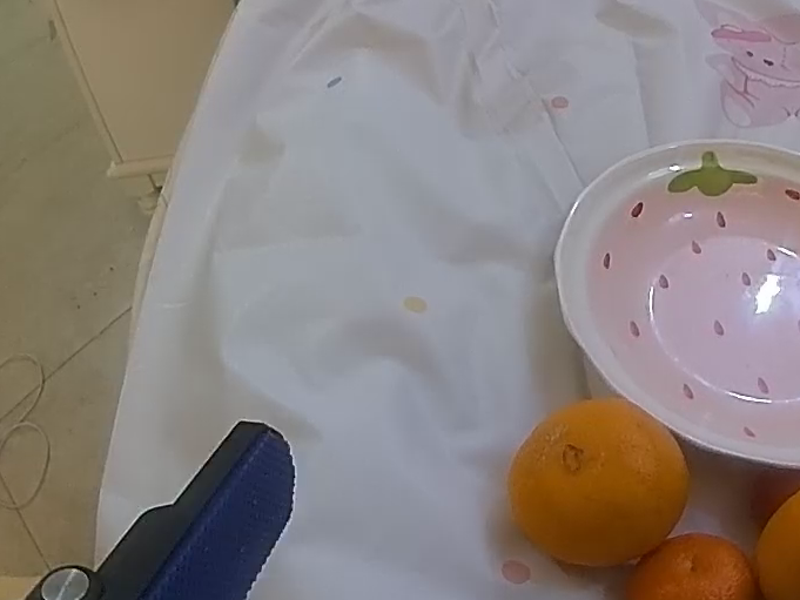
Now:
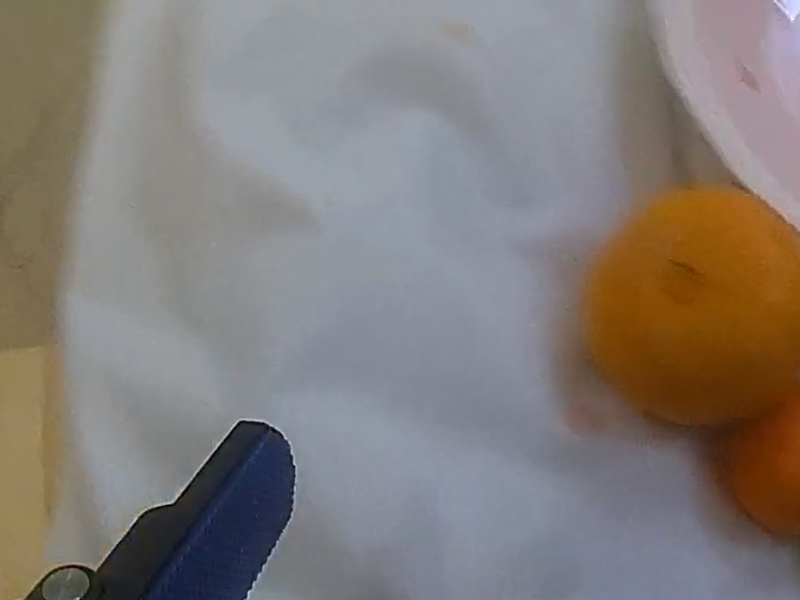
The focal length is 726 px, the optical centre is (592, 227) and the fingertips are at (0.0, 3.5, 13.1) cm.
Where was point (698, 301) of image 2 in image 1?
[584, 471]
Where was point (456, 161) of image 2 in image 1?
[416, 397]
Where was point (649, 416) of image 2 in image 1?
[562, 564]
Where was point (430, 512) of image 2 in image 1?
out of view
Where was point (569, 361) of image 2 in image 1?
[502, 532]
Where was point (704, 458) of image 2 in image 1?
[610, 598]
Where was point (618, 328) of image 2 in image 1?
[530, 497]
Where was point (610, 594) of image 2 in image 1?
out of view
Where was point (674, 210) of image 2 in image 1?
[566, 414]
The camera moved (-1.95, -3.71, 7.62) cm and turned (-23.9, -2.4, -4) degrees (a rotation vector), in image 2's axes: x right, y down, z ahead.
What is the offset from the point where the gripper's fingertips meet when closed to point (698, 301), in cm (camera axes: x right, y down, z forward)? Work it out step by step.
In image 1: (584, 471)
Lens distortion: too large to triangulate
Depth: about 16.7 cm
Right of the camera = (x - centre x) * depth / focal length = (698 - 592) * 16.7 / 726 = 2.4 cm
Down from the camera = (y - centre y) * depth / focal length = (301 - 227) * 16.7 / 726 = 1.7 cm
Offset = (right, down, depth) - fingertips = (2.4, 1.7, 16.7) - (0.0, 3.5, 13.1) = (2.4, -1.8, 3.6) cm
Between the fingers? no
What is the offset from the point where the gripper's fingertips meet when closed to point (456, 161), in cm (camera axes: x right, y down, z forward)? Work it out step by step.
In image 1: (416, 397)
Lens distortion: too large to triangulate
Depth: about 21.0 cm
Right of the camera = (x - centre x) * depth / focal length = (456 - 592) * 21.0 / 726 = -3.9 cm
Down from the camera = (y - centre y) * depth / focal length = (161 - 227) * 21.0 / 726 = -1.9 cm
Offset = (right, down, depth) - fingertips = (-3.9, -1.9, 21.0) - (0.0, 3.5, 13.1) = (-3.9, -5.4, 7.9) cm
Between the fingers? no
